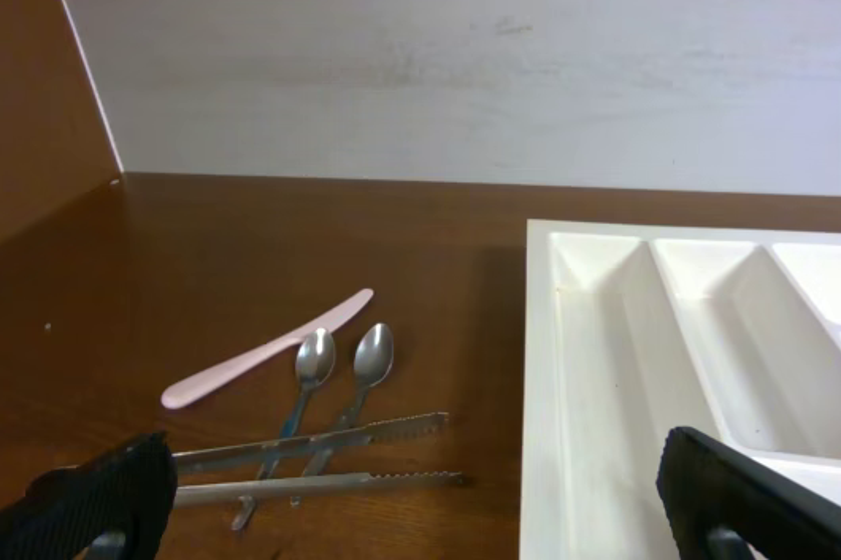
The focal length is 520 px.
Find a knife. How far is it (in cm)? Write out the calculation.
Position in the image: (188, 391)
Edge pixels: (162, 403), (368, 300)
Span in pixels = √((368 − 162)² + (403 − 300)²) = 230 px
Actual span ≈ 16.5 cm
Depth = focal length × actual span / span in pixels = 520 × 16.5 / 230 = 37.3 cm
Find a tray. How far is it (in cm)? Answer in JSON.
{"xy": [741, 335], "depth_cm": 37.5}
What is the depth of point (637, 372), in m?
0.351
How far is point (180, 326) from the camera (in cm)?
40.8
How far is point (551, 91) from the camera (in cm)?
54.5
